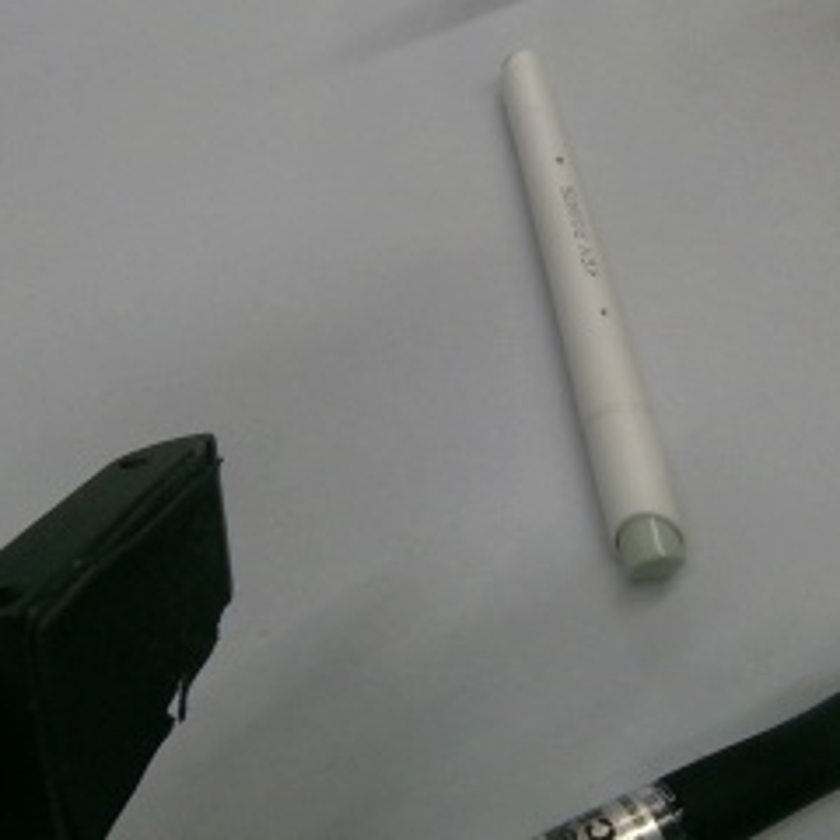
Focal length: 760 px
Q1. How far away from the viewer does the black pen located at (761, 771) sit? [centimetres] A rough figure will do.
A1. Around 11 cm

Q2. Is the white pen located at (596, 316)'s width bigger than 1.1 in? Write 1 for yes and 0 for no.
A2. 0

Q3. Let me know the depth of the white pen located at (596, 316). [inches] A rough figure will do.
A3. Around 6 in

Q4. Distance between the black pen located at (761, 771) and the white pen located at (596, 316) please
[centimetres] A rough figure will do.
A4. Around 8 cm

